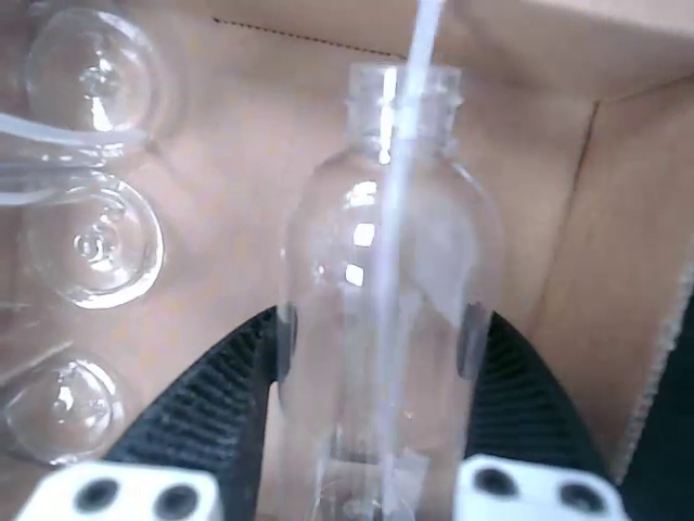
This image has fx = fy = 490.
farther target (the surface at (510, 213), the surface at (247, 444))	The surface at (510, 213).
the surface at (562, 227) depth value	13.8 centimeters.
distance from the surface at (231, 283) to the surface at (562, 227)	9.6 centimeters.
depth at the surface at (523, 194)	13.6 centimeters.
nearer to lens (the surface at (215, 409) / the surface at (112, 420))	The surface at (215, 409).
camera depth of the surface at (231, 283)	14.5 centimeters.
